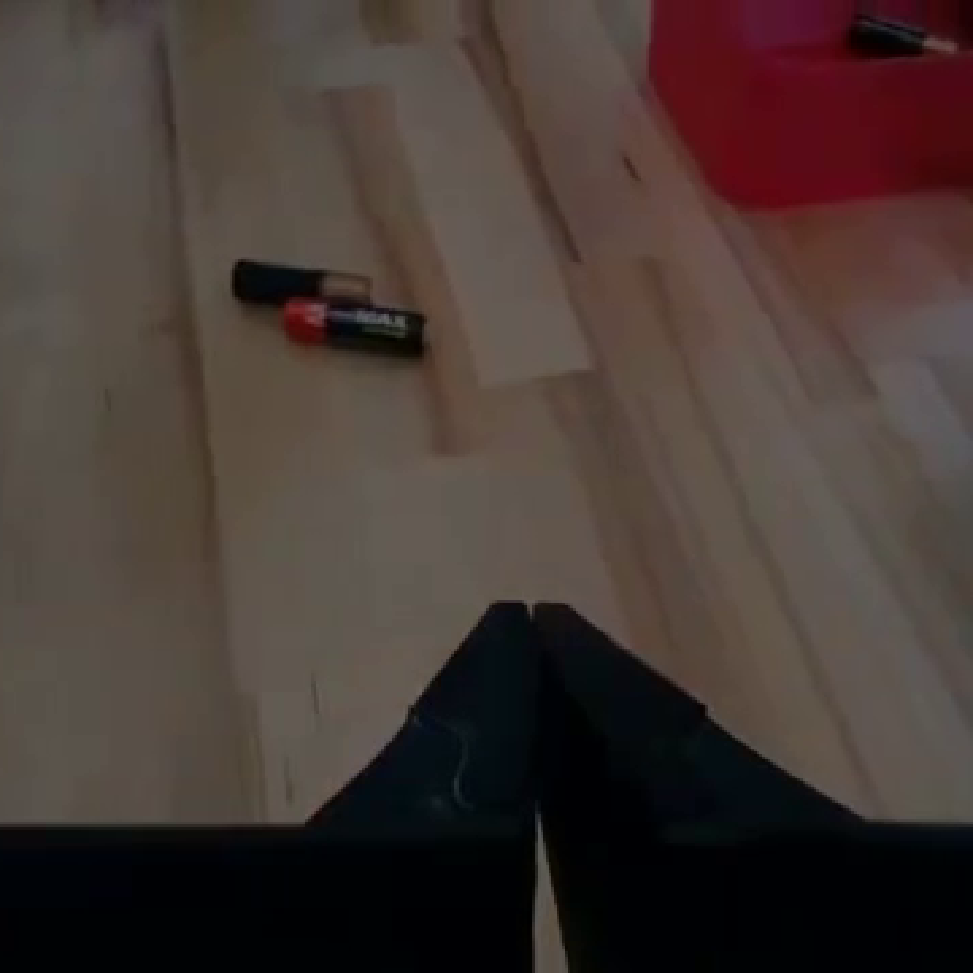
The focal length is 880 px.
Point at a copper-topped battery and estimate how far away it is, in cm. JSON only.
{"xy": [277, 285], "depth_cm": 30.5}
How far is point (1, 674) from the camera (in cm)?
24.0
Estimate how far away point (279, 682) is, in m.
0.242
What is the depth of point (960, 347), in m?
0.319
